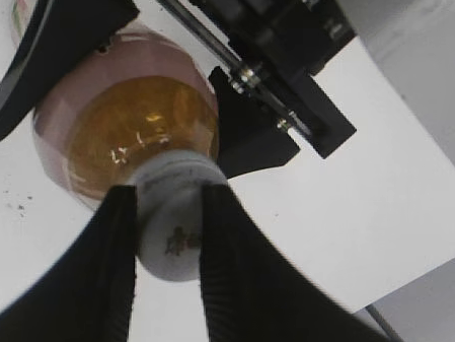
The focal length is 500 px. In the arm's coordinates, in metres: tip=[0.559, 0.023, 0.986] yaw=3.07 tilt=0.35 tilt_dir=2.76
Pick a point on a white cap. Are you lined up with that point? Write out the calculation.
White cap: at (171, 234)
Going straight down, the gripper lands at: (170, 227)
Gap right in the image ≈ -0.002 m
Gap up in the image ≈ 0.006 m
Image right, in the arm's axes = (cos(yaw), sin(yaw)) = (cos(3.07), sin(3.07)) = (-0.997, 0.072)
Image up, in the arm's axes = (-sin(yaw), cos(yaw)) = (-0.072, -0.997)
Move = gap right · image right + gap up · image up = -0.002 · (-0.997, 0.072) + 0.006 · (-0.072, -0.997) = (0.002, -0.006) m
Target = tip + move = (0.559, 0.023) + (0.002, -0.006) = (0.561, 0.017) m
Length of the move = √(0.002² + (-0.006)²) = 0.006 m
Lined up (within 0.02 m)? 0.006 < 0.02, so yes
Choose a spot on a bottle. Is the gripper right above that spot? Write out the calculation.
Bottle: at (124, 116)
Going straight down, the gripper lands at: (170, 227)
Gap right in the image ≈ -0.004 m
Gap up in the image ≈ 0.019 m
Image right, in the arm's axes = (cos(yaw), sin(yaw)) = (cos(3.07), sin(3.07)) = (-0.997, 0.072)
Image up, in the arm's axes = (-sin(yaw), cos(yaw)) = (-0.072, -0.997)
Move = gap right · image right + gap up · image up = -0.004 · (-0.997, 0.072) + 0.019 · (-0.072, -0.997) = (0.003, -0.019) m
Target = tip + move = (0.559, 0.023) + (0.003, -0.019) = (0.562, 0.004) m
Length of the move = √(0.003² + (-0.019)²) = 0.019 m
Lined up (within 0.02 m)? 0.019 < 0.02, so yes
